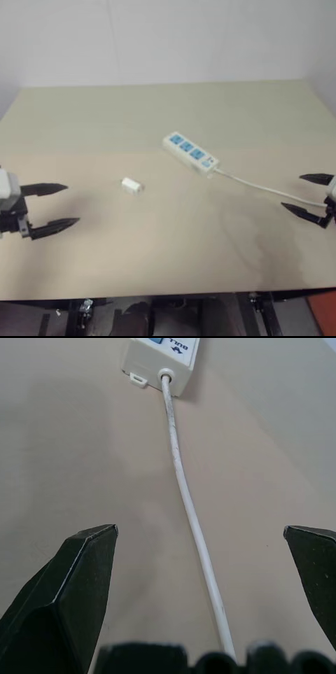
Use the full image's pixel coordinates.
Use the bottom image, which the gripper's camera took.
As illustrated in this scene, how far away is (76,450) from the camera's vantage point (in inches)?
6.96

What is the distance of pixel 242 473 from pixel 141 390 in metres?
0.109

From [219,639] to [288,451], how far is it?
0.206m

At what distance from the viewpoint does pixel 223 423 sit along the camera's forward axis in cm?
25.4

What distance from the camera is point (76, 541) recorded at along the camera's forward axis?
0.250 feet

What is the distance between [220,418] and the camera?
0.256 meters

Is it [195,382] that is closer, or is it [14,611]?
[14,611]

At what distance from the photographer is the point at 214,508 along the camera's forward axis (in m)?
0.195

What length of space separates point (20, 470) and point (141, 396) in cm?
11.5

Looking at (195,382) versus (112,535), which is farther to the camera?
(195,382)

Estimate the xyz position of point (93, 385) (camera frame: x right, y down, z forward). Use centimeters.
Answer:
(-5.7, -9.1, 21.1)

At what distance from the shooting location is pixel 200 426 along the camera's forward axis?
0.237 metres

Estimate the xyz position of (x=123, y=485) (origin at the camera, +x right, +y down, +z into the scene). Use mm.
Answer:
(-28, -13, 177)

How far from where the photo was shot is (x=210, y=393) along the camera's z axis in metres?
0.270

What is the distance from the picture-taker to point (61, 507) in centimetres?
15.4

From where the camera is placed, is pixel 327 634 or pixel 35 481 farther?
pixel 35 481

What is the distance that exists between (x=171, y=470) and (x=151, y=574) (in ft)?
0.260
